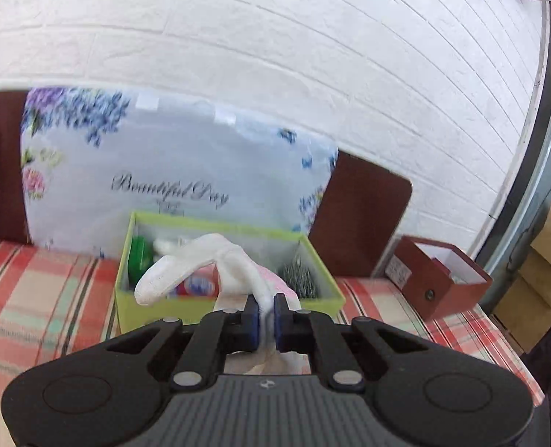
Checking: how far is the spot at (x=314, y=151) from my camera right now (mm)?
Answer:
Depth: 403 millimeters.
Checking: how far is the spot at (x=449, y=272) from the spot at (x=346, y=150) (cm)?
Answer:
53.3 centimeters or so.
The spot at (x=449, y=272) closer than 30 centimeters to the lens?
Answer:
no
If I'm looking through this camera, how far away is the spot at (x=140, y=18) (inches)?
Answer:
Roughly 9.8 inches from the viewpoint.
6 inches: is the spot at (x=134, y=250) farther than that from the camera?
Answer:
yes
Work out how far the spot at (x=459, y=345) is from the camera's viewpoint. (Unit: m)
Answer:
Approximately 0.455 meters.
